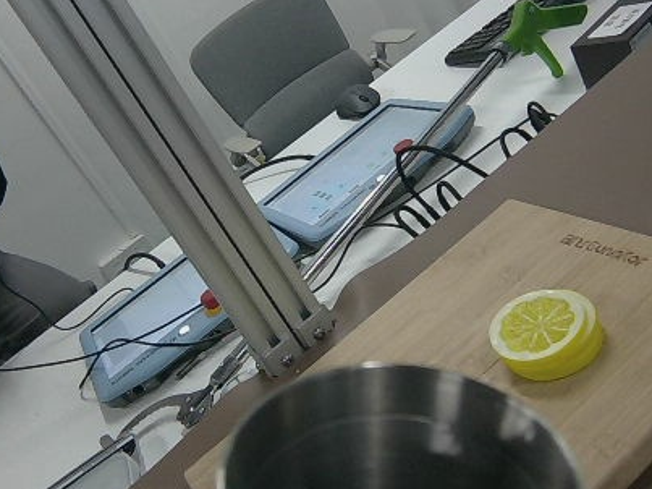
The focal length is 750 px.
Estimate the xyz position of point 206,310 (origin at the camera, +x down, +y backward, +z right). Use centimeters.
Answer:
(7.9, -91.9, -14.5)

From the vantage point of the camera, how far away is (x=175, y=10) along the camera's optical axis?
2418 millimetres

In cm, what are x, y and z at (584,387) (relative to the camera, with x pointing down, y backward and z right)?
(7.9, -42.4, 14.3)

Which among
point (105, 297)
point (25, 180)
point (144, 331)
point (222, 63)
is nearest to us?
point (144, 331)

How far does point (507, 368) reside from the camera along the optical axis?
46.4 centimetres

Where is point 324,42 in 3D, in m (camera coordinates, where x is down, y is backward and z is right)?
(-0.579, -2.133, -0.005)

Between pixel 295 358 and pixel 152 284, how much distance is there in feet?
1.704

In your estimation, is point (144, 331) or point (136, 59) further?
point (144, 331)

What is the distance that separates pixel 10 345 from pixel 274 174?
0.520 meters

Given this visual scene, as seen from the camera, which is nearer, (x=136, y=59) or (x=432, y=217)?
(x=136, y=59)

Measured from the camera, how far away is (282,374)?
593 millimetres

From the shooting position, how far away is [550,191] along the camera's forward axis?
62.3 centimetres

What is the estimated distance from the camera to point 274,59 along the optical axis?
6.788ft

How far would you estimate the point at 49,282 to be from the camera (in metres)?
1.309

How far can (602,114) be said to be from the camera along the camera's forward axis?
683 millimetres

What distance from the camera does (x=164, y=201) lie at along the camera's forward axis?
528mm

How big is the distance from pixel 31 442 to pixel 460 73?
84.1 cm

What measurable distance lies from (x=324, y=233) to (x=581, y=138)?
1.197 feet

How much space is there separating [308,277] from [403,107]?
1.351 ft

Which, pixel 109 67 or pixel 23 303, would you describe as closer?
pixel 109 67

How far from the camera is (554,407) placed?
42.3cm

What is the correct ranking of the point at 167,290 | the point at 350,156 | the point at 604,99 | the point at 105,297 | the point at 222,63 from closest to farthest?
the point at 604,99 < the point at 167,290 < the point at 350,156 < the point at 105,297 < the point at 222,63

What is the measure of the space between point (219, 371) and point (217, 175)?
326 mm
